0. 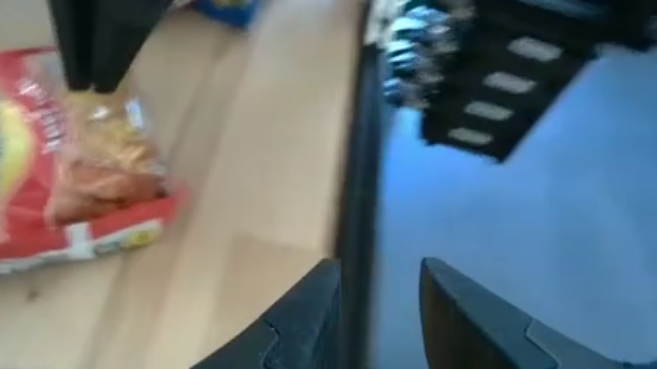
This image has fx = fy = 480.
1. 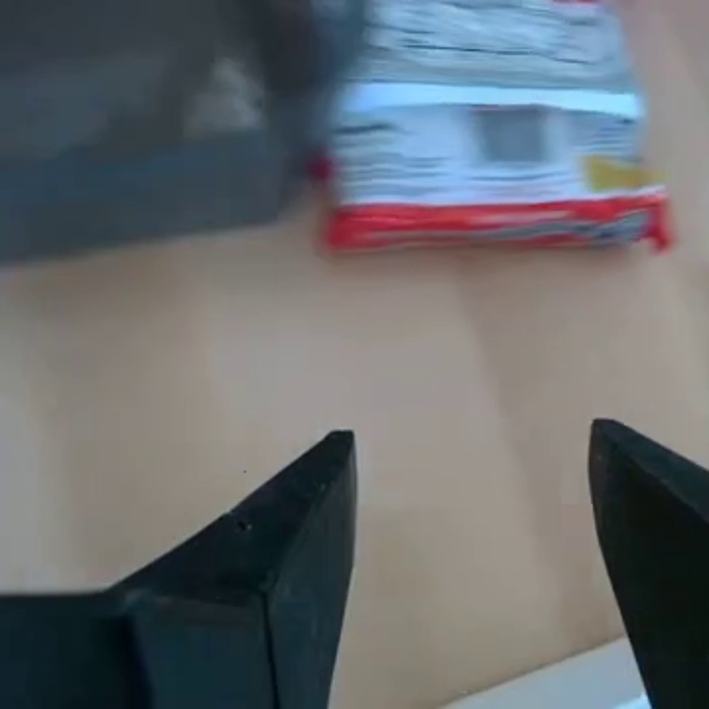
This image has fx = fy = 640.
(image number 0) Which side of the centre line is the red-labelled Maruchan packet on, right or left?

Left

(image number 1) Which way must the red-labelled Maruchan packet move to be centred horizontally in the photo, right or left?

Left

